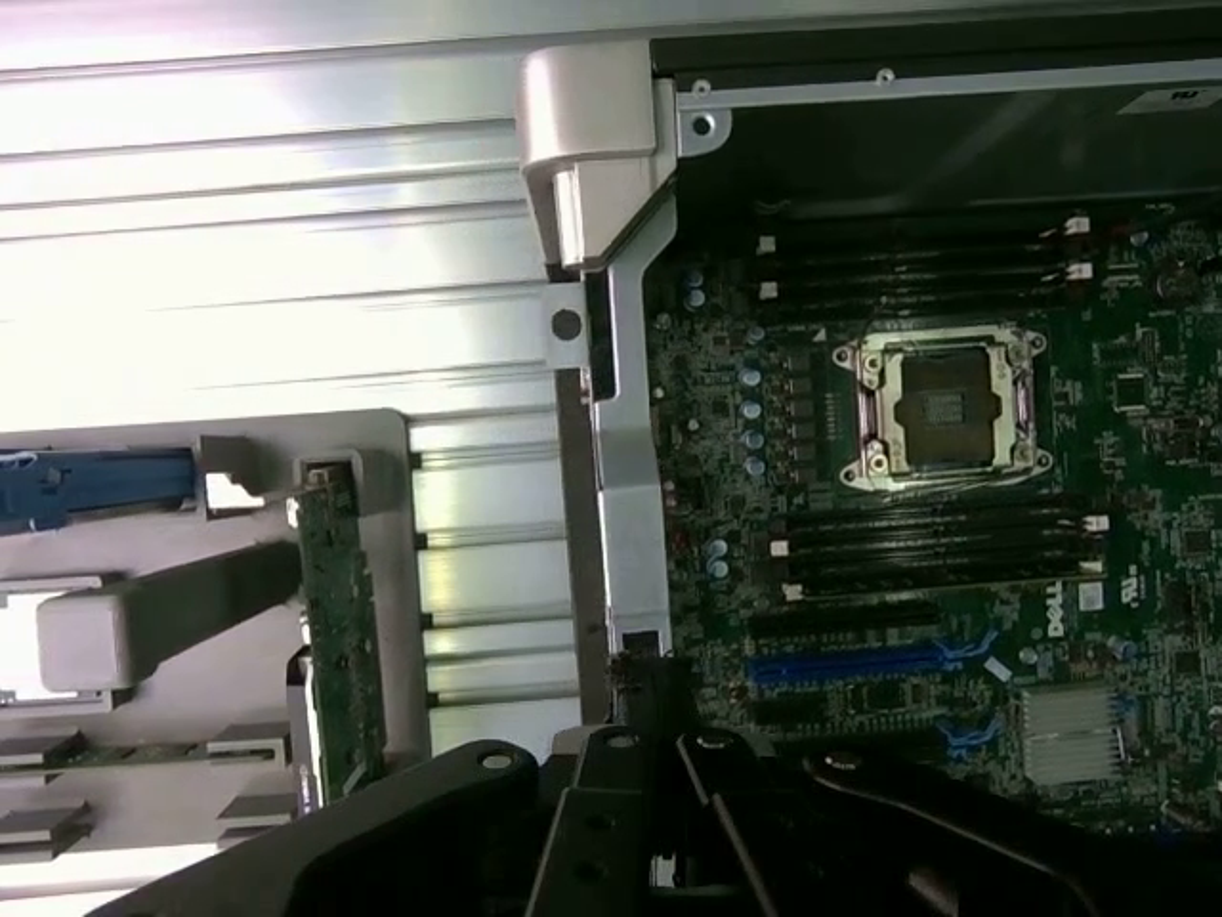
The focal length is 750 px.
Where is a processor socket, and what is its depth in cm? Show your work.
Position in the image: (944, 392)
Edges: (857, 412), (1032, 402)
Size in the image = √((1032 - 857)² + (412 - 402)²) = 175 px
Real size ≈ 8.4 cm
Distance from the camera = focal length · real size / size in the image = 750 · 8.4 / 175 = 36.0 cm
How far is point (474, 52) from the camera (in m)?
0.359
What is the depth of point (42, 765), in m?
0.340
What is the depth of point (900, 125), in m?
0.229
